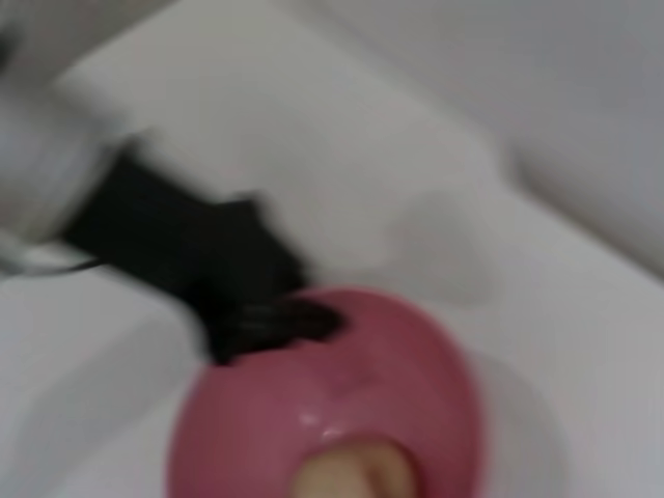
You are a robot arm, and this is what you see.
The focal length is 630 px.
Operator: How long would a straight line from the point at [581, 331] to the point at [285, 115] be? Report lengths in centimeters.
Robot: Around 32.8 cm
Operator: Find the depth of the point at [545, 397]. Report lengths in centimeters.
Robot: Around 39.5 cm
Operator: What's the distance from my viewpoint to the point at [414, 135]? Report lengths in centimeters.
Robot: Around 54.0 cm
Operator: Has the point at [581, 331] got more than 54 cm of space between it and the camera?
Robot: Nope
